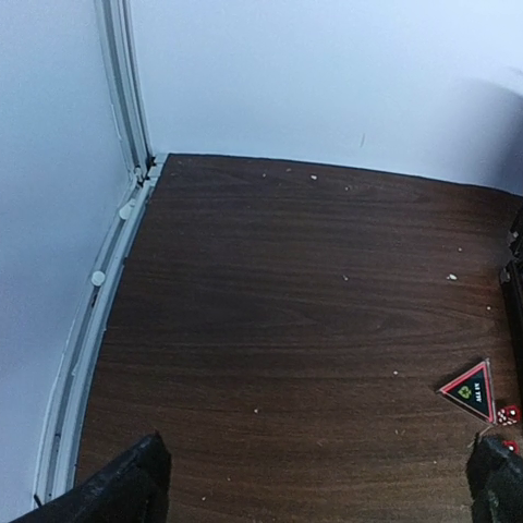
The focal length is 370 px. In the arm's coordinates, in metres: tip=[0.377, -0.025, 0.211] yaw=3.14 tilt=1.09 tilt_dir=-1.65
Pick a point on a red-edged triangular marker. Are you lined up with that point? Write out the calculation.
Red-edged triangular marker: at (470, 391)
Spot straight below the gripper: (282, 494)
Offset right in the image ≈ 0.173 m
Offset up in the image ≈ 0.089 m
Image right, in the arm's axes = (cos(yaw), sin(yaw)) = (cos(3.14), sin(3.14)) = (-1.000, 0.002)
Image up, in the arm's axes = (-sin(yaw), cos(yaw)) = (-0.002, -1.000)
Move = offset right × image right + offset up × image up = 0.173 × (-1.000, 0.002) + 0.089 × (-0.002, -1.000) = (-0.173, -0.089) m
New position = tip + move = (0.377, -0.025) + (-0.173, -0.089) = (0.204, -0.114) m
Length of the move = √((-0.173)² + (-0.089)²) = 0.195 m
Lined up (within 0.02 m)? 0.195 ≥ 0.02, so no
